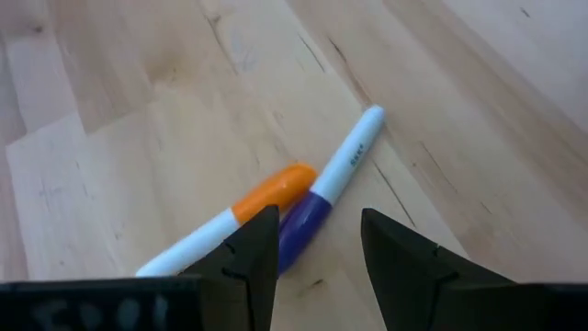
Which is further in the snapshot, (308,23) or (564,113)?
(308,23)

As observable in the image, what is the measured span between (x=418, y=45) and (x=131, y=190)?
0.162 meters

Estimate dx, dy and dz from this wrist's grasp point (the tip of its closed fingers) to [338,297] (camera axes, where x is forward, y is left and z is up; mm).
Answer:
(10, -7, -33)

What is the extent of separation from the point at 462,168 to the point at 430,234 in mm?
33

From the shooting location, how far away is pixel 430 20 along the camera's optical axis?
0.156 meters

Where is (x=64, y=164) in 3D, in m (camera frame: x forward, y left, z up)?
(0.156, 0.123, 0.002)

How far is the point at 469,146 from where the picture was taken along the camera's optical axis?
0.432ft

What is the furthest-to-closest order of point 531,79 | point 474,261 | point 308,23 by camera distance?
point 308,23 → point 531,79 → point 474,261

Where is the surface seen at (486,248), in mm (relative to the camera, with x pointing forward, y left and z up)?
(118, -76, -32)

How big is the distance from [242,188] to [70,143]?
0.102m

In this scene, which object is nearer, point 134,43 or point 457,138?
point 457,138

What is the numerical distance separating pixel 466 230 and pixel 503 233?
14 millimetres

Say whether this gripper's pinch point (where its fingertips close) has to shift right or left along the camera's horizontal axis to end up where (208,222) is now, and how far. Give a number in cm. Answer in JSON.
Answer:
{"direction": "left", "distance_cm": 5.0}

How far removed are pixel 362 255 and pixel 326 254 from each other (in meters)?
0.015

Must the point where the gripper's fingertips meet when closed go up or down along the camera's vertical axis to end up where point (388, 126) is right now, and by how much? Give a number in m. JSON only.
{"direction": "up", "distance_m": 0.039}

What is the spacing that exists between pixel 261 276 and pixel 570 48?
17.5 cm

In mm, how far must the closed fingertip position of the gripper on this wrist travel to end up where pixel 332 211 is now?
22

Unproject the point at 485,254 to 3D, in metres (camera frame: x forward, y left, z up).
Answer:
(0.117, -0.075, -0.034)

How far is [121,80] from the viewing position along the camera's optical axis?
16.9 cm

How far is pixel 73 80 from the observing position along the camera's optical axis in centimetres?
17.3

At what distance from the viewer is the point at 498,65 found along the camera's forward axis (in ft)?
0.467

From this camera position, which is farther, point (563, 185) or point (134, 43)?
point (134, 43)

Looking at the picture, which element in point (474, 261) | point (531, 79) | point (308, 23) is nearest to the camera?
point (474, 261)

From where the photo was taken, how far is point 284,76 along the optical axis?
156 millimetres

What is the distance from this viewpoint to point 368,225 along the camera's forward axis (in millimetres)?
95

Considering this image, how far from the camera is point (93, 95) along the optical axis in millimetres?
168

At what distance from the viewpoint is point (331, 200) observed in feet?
0.406
